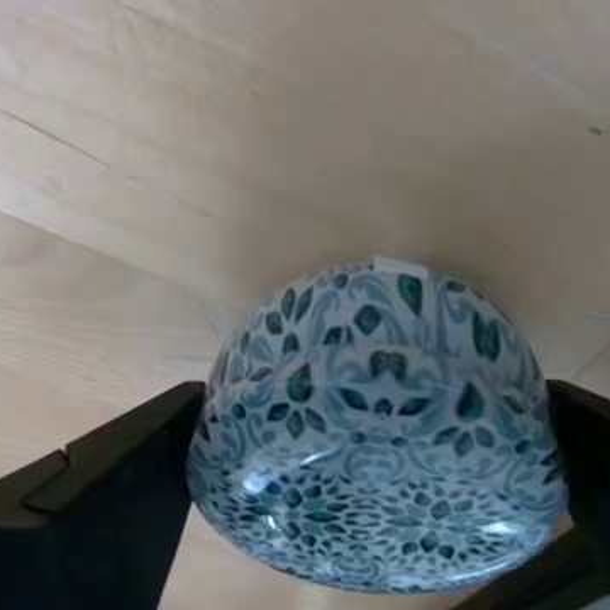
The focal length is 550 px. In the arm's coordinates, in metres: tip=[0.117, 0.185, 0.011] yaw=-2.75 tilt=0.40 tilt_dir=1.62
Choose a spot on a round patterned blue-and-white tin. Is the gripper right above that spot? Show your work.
Round patterned blue-and-white tin: pixel (375, 468)
Spot straight below the gripper: (369, 400)
Error right in the picture ~ 0.002 m
Error up in the picture ~ 0.015 m, ignoring height (the point only appears below the landing spot because of the viewpoint)
Picture right, in the arm's axes = (cos(yaw), sin(yaw)) = (cos(-2.75), sin(-2.75)) = (-0.924, -0.382)
Picture up, in the arm's axes = (-sin(yaw), cos(yaw)) = (0.382, -0.924)
Move = error right * picture right + error up * picture up = 0.002 * (-0.924, -0.382) + 0.015 * (0.382, -0.924) = (0.004, -0.015) m
New position = tip + move = (0.117, 0.185) + (0.004, -0.015) = (0.121, 0.170) m
Length of the move = sqrt(0.004**2 + (-0.015)**2) = 0.016 m
Lined up (within 0.02 m)? 0.016 < 0.02, so yes
